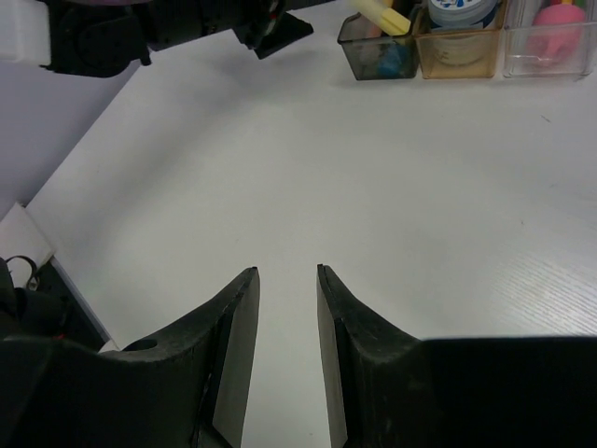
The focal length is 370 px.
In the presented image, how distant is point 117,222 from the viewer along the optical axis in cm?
53.0

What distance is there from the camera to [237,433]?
0.101 metres

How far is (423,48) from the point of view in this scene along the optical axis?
373mm

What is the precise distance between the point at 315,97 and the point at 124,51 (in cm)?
22.6

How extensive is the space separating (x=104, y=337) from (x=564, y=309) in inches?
19.07

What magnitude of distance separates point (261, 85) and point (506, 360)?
53.6cm

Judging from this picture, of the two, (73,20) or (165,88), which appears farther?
(165,88)

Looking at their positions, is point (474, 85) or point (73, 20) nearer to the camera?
point (73, 20)

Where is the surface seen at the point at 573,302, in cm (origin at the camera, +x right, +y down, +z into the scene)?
(20.8, 5.8, 27.8)

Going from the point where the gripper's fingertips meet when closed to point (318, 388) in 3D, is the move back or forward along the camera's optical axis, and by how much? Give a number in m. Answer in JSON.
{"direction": "forward", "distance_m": 0.179}

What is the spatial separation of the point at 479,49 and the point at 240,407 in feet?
1.266

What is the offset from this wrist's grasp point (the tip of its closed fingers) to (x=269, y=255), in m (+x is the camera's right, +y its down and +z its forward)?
(-0.029, 0.012, 0.255)

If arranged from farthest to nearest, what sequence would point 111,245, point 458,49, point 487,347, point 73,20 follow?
point 111,245 → point 458,49 → point 73,20 → point 487,347

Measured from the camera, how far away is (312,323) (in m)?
0.355

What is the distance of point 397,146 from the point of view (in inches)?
15.51

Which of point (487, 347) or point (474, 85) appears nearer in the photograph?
point (487, 347)

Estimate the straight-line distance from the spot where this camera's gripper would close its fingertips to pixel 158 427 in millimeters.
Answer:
96

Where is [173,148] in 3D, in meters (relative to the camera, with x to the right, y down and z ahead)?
(-0.188, -0.115, 0.543)

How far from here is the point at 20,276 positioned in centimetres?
56.4

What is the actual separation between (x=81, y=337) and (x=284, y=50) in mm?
474

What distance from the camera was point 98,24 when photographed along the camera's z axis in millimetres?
308

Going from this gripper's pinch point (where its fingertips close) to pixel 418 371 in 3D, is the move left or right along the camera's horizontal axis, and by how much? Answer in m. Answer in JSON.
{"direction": "right", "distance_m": 0.016}

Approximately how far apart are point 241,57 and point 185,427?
23.07 inches

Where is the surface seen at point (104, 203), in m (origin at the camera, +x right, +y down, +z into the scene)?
(-0.298, -0.036, 0.558)

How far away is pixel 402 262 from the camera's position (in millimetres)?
343

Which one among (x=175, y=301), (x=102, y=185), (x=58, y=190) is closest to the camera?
(x=175, y=301)

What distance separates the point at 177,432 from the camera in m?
0.061
